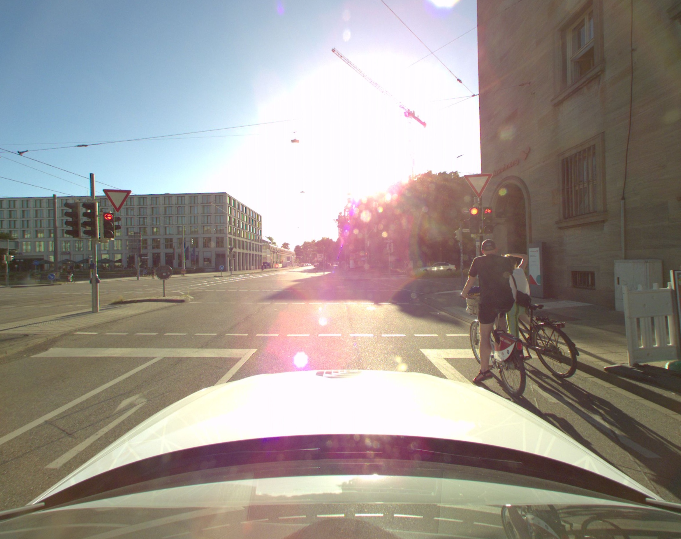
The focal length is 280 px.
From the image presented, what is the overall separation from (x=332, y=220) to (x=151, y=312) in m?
44.6

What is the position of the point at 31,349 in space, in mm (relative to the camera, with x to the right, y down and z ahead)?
(-5867, 1484, 5267)

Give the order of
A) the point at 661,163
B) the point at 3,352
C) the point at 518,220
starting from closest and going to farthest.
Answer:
the point at 3,352 → the point at 661,163 → the point at 518,220

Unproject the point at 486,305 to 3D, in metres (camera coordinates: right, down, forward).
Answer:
(1.85, 0.46, 3.66)

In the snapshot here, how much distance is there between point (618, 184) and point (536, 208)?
3.11 m

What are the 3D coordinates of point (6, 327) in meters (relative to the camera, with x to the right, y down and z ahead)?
(-8.37, 1.44, 6.93)

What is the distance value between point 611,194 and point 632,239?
133 cm

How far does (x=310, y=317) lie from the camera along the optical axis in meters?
8.37

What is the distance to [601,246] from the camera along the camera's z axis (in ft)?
26.7

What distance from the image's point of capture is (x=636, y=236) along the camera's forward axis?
7.20 meters

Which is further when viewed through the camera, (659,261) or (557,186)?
(557,186)

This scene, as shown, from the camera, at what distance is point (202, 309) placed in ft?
31.8

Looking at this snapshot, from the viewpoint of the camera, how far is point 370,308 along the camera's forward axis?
9959 mm

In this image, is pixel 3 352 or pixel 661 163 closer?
pixel 3 352

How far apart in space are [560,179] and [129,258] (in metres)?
96.2

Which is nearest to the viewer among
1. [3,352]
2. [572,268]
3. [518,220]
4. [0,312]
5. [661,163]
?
[3,352]

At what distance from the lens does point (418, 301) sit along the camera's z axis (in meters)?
11.7

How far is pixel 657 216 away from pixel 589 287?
2.71m

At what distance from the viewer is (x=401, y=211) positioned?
4446cm

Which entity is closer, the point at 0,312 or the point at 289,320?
the point at 289,320

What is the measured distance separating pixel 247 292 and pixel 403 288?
9.06m

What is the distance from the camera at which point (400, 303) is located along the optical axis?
11.4 meters

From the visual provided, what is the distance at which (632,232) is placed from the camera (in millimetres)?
7279
